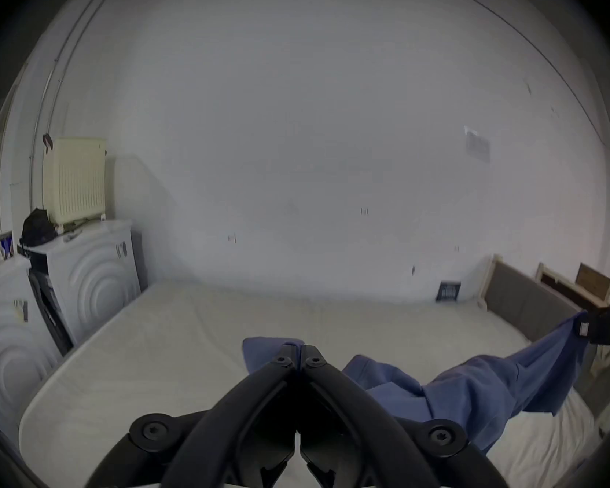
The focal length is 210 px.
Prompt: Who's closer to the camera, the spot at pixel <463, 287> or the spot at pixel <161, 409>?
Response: Depth-wise, of the spot at pixel <463, 287> and the spot at pixel <161, 409>, the nearer is the spot at pixel <161, 409>.

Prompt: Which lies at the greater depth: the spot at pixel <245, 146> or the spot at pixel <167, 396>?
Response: Of the spot at pixel <245, 146> and the spot at pixel <167, 396>, the one with the larger depth is the spot at pixel <245, 146>.

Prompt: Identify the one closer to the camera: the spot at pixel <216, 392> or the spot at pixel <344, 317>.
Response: In the depth comparison of the spot at pixel <216, 392> and the spot at pixel <344, 317>, the closer one is the spot at pixel <216, 392>.

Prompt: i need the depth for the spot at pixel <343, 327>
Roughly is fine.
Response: Seen from the camera, the spot at pixel <343, 327> lies at a depth of 781 mm.

